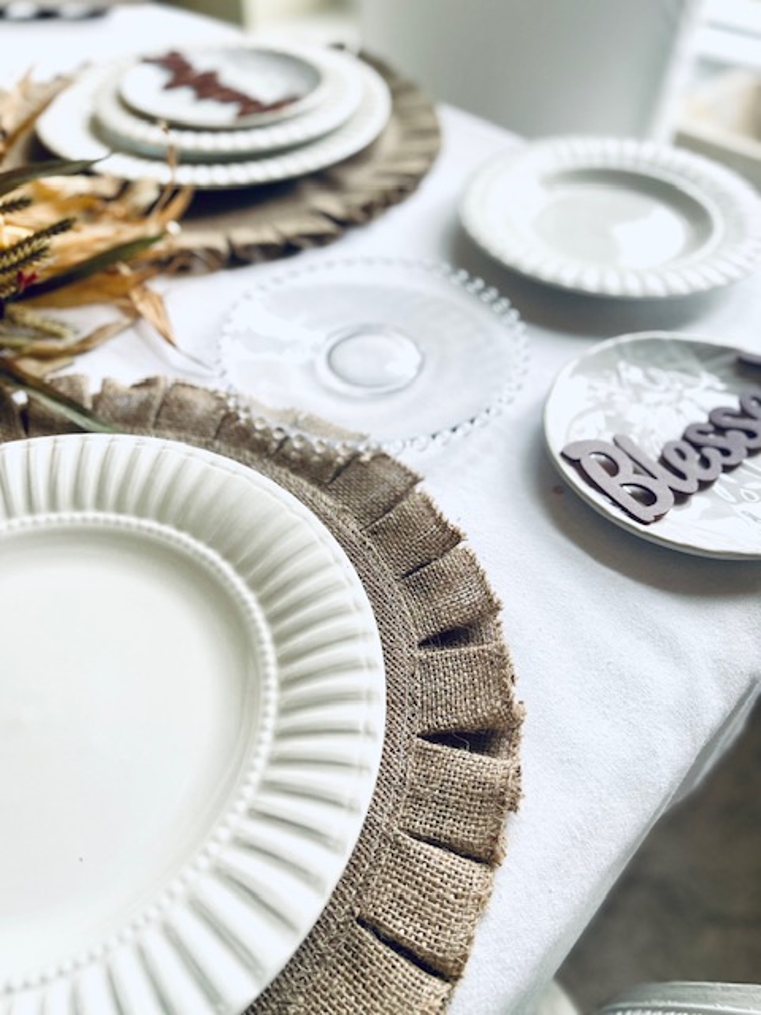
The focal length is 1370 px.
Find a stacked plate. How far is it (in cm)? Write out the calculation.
Pixel: (221, 114)
Edge pixels: (37, 124), (389, 105)
Span in pixels = √((389 - 37)² + (124 - 105)²) = 353 px
Physical span ≈ 26.8 cm
Depth = focal length · physical span / span in pixels = 1370 · 26.8 / 353 = 104.0 cm
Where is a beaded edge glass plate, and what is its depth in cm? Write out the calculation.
Pixel: (373, 352)
Edge pixels: (214, 352), (525, 352)
Span in pixels = 525 - 214 = 311 px
Physical span ≈ 20.0 cm
Depth = focal length · physical span / span in pixels = 1370 · 20.0 / 311 = 88.1 cm
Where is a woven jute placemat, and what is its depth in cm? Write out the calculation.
Pixel: (316, 192)
Edge pixels: (176, 265), (436, 126)
Span in pixels = √((436 - 176)² + (265 - 126)²) = 295 px
Physical span ≈ 21.8 cm
Depth = focal length · physical span / span in pixels = 1370 · 21.8 / 295 = 101.2 cm
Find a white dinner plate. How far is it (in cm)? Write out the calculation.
Pixel: (206, 176)
Edge pixels: (38, 135), (374, 138)
Span in pixels = √((374 - 38)² + (138 - 135)²) = 336 px
Physical span ≈ 25.2 cm
Depth = focal length · physical span / span in pixels = 1370 · 25.2 / 336 = 102.8 cm
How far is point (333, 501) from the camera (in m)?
0.802
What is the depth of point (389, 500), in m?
0.803
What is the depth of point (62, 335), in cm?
89.8
